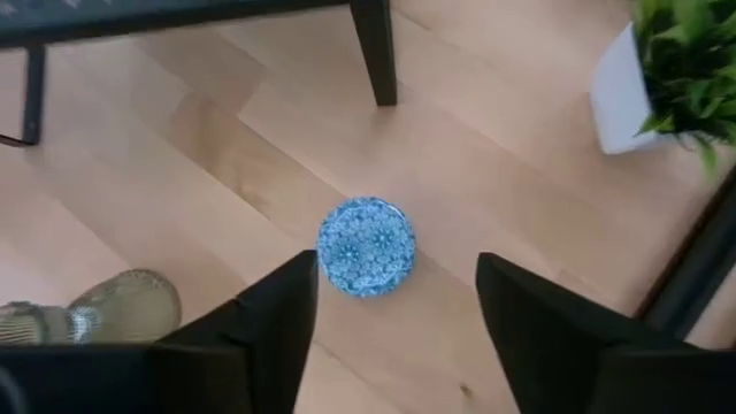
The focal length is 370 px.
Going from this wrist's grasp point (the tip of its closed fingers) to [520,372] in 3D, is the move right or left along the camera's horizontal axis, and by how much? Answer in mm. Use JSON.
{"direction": "right", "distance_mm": 24}

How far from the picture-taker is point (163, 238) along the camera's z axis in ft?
0.952

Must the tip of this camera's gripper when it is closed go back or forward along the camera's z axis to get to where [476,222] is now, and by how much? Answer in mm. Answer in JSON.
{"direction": "forward", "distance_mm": 155}

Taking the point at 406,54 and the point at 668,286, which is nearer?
the point at 668,286

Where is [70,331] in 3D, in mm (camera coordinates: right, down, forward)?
(-167, 71, 209)

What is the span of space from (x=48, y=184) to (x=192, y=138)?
12.9 centimetres

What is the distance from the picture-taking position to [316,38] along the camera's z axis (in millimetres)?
299

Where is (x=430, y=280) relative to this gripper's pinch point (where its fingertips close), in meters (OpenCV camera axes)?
(0.034, 0.033, 0.153)

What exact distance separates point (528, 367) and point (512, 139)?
21.9 cm

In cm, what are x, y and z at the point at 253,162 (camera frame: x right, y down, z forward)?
(-8.8, -3.4, 29.0)

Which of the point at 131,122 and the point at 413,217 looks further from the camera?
the point at 131,122

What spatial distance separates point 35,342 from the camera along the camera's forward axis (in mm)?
198

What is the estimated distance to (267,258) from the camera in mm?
278

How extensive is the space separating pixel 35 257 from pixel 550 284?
378 millimetres

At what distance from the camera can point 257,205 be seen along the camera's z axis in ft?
0.934

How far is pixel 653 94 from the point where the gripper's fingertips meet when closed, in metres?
0.170

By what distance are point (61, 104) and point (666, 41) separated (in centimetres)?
42.5

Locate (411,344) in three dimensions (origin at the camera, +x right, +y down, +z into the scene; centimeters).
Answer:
(3.1, 9.6, 25.8)

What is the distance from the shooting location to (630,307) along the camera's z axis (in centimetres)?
24.4

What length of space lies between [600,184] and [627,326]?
22.9 cm

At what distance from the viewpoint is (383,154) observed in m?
0.279

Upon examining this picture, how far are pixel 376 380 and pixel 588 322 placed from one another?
219 mm

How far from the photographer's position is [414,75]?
285 mm

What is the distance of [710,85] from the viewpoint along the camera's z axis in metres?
0.156
